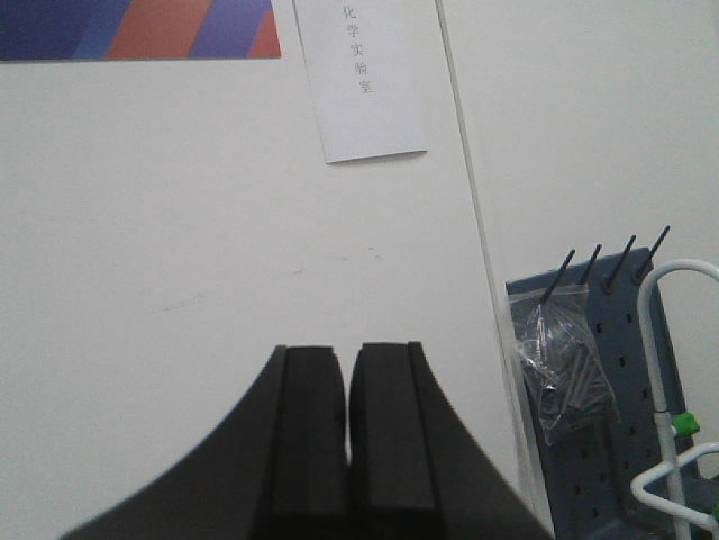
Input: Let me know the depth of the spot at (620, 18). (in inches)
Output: Looks like 50 inches.
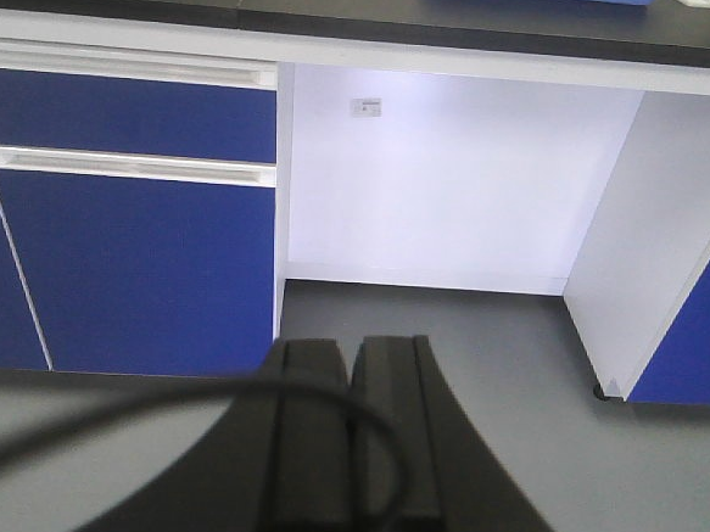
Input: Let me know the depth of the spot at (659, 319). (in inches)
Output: Looks like 43 inches.
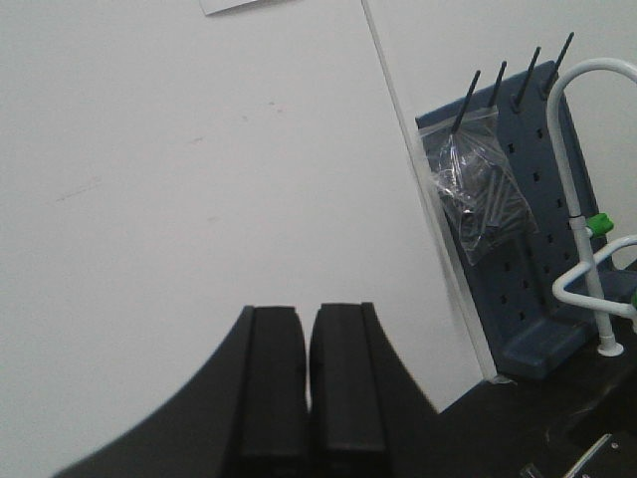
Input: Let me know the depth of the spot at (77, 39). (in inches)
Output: Looks like 27 inches.
